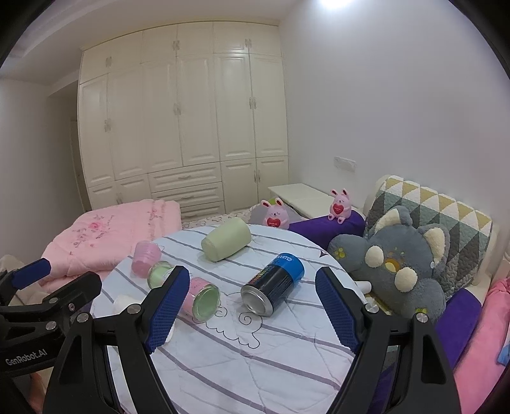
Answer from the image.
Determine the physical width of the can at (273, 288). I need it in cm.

5.6 cm.

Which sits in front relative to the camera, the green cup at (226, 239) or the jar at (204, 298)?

The jar.

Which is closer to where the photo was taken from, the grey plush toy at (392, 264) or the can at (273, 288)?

The can.

